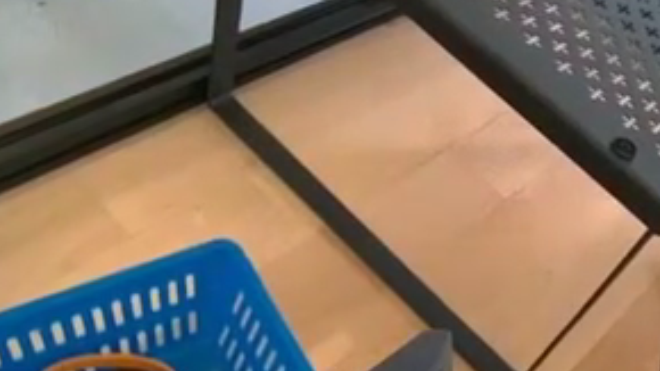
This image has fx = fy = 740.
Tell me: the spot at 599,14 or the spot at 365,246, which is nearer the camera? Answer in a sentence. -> In the depth comparison of the spot at 599,14 and the spot at 365,246, the closer one is the spot at 599,14.
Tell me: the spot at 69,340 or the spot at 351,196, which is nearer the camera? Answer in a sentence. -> In the depth comparison of the spot at 69,340 and the spot at 351,196, the closer one is the spot at 69,340.
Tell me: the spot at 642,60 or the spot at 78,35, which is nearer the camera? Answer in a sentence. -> In the depth comparison of the spot at 642,60 and the spot at 78,35, the closer one is the spot at 642,60.
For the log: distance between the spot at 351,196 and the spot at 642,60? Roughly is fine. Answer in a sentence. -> The actual distance between the spot at 351,196 and the spot at 642,60 is close to 7 inches.
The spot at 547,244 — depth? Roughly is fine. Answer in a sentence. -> In this image, the depth of the spot at 547,244 is roughly 16 inches.
